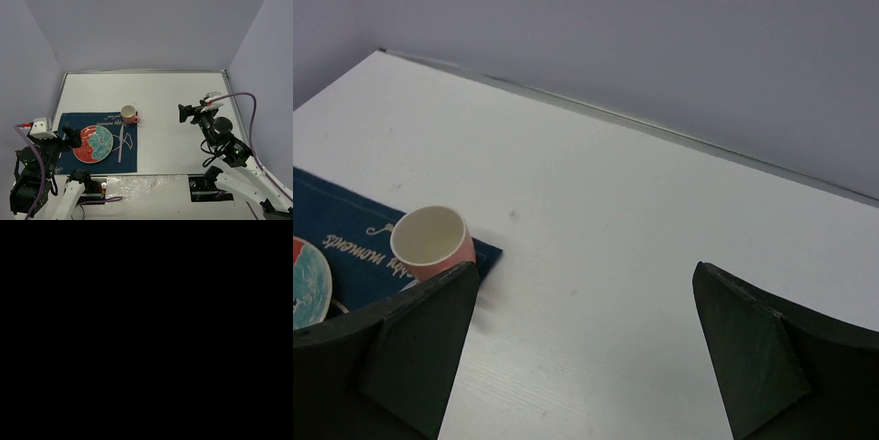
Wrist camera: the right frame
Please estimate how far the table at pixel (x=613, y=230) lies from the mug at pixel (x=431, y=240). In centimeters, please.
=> About 24.8 centimeters
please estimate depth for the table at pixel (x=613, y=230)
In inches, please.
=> About 20.9 inches
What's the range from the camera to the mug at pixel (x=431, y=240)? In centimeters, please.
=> About 43.5 centimeters
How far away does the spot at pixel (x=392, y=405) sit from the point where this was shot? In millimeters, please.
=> About 86 millimeters
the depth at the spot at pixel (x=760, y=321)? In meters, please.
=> About 0.090 meters
